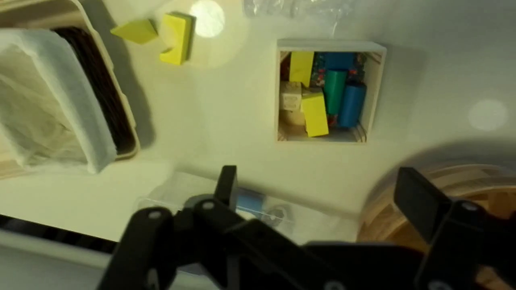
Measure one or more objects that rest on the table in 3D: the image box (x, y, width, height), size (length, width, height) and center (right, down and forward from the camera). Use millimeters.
wooden box: [275, 39, 112, 104], [139, 132, 58], [90, -72, 409] mm

